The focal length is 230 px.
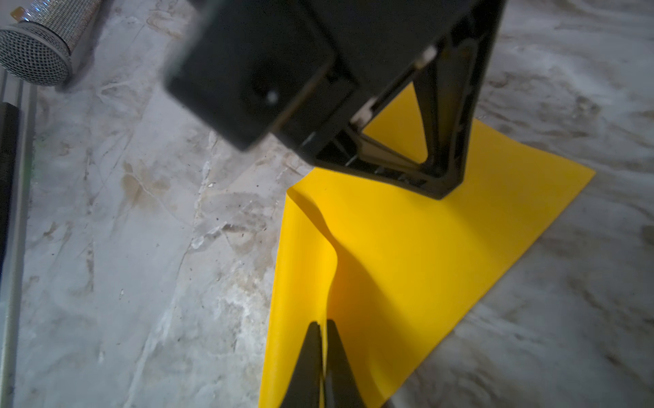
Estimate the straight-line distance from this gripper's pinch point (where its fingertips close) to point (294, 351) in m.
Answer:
0.021

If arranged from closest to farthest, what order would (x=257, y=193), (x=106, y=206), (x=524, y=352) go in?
(x=524, y=352) → (x=257, y=193) → (x=106, y=206)

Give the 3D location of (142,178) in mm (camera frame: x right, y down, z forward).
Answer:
(-134, -16, 171)

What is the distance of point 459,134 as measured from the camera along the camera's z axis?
0.287 feet

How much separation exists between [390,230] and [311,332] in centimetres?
5.6

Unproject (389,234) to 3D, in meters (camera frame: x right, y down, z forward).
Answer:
(0.032, 0.015, 0.112)

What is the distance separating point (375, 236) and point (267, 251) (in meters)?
0.058

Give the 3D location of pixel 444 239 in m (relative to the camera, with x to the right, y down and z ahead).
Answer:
(0.056, 0.016, 0.105)

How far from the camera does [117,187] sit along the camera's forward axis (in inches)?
6.86

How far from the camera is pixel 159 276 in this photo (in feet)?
0.452

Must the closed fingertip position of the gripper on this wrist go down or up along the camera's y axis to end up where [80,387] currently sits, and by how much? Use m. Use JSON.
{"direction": "down", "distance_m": 0.046}

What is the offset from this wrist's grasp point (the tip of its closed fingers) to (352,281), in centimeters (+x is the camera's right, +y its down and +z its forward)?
(1.5, -1.5, 1.5)

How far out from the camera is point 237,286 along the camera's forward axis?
0.405 ft

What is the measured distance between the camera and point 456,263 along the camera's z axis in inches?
3.96

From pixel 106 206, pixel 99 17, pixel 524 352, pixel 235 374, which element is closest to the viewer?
pixel 524 352

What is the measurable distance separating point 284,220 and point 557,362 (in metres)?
0.124

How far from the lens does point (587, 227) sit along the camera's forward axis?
0.095 m

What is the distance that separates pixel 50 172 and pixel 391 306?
299 mm

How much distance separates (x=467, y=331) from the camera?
0.305 feet

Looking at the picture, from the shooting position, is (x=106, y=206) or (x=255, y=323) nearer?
(x=255, y=323)

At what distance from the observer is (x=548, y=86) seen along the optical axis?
119 mm

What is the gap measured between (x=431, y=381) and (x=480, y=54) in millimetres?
108

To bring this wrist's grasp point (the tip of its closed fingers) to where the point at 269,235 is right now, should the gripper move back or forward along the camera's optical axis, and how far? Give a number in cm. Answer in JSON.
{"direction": "forward", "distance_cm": 3.5}

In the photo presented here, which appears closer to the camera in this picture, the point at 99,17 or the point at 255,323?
the point at 255,323

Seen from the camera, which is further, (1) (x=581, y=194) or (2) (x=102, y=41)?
(2) (x=102, y=41)

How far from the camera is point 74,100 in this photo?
0.777 feet

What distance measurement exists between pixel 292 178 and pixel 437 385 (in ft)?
0.372
